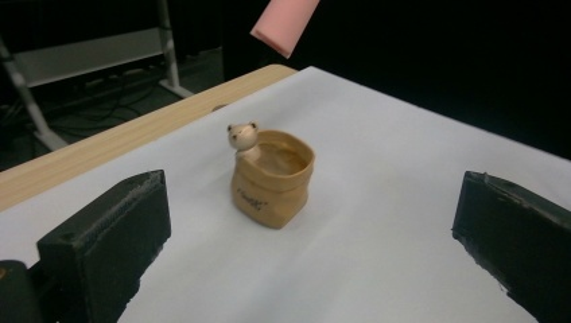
Input: Along the viewing direction, how far away is pixel (103, 155) in cm?
Output: About 41.1 centimeters.
Input: Along the viewing direction, how far away is pixel (252, 241) in cm?
Output: About 29.9 centimeters.
Input: Along the viewing direction, how far away is pixel (263, 240) in cm?
Output: About 30.2 centimeters.
Input: Along the viewing direction, how far away is pixel (20, 190) in cm?
Output: About 34.8 centimeters.
Input: Along the viewing direction, how far away is pixel (24, 51) in cm?
Output: About 125.2 centimeters.
